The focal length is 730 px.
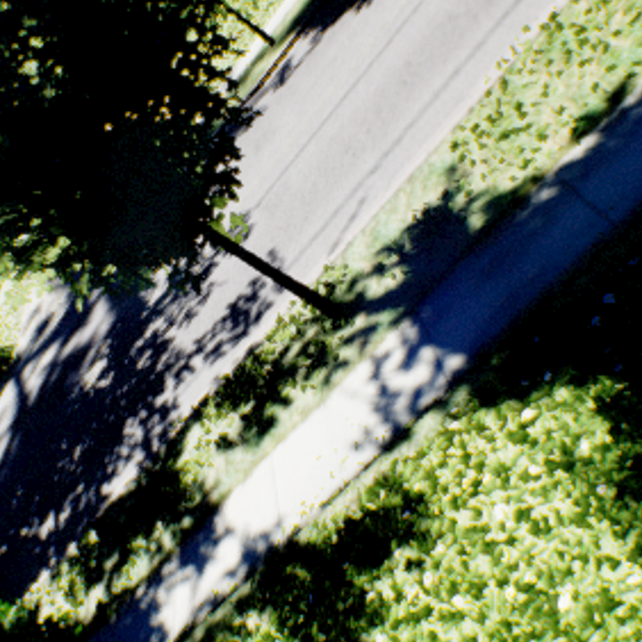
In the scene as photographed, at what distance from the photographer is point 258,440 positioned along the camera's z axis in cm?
828

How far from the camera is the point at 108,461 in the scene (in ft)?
39.9

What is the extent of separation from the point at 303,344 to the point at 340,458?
75.1 inches

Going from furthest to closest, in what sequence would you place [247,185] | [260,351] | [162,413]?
[247,185] → [162,413] → [260,351]

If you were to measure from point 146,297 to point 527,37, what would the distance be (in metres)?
9.63

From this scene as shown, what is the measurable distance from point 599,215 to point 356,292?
9.83 ft

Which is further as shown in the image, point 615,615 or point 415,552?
point 415,552

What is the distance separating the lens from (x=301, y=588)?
21.2ft

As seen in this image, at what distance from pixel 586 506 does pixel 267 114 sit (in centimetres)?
1185

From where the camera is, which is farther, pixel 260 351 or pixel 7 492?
pixel 7 492

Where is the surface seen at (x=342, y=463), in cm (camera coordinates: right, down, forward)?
(16, 126, 685)

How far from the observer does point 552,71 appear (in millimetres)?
7200

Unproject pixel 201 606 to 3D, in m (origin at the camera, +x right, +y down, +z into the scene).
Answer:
(-1.24, 2.83, 7.59)

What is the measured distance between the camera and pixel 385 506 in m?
6.08

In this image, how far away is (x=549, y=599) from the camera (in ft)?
14.6

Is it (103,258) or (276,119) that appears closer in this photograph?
(103,258)

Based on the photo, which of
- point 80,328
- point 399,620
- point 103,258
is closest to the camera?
point 399,620

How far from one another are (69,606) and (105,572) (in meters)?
0.95

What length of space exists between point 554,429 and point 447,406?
1.13 meters

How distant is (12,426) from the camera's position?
1929 centimetres

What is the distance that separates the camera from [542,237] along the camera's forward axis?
20.3ft

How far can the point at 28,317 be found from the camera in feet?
83.5

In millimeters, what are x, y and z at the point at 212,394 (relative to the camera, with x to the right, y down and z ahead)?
(-1491, 956, 9848)
